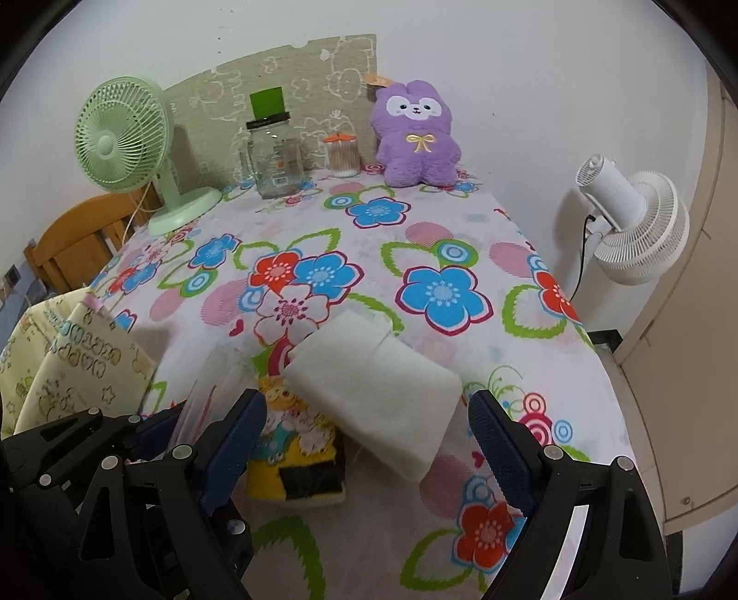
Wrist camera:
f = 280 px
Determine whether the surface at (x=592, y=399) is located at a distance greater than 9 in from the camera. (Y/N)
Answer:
N
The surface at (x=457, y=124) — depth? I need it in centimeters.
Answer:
44.7 cm
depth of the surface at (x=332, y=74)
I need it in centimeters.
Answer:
38.0 cm
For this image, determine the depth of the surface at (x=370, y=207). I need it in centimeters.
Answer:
36.0 cm
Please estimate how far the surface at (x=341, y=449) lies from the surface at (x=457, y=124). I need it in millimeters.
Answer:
576 mm
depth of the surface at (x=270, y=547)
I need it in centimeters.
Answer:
10.9 cm
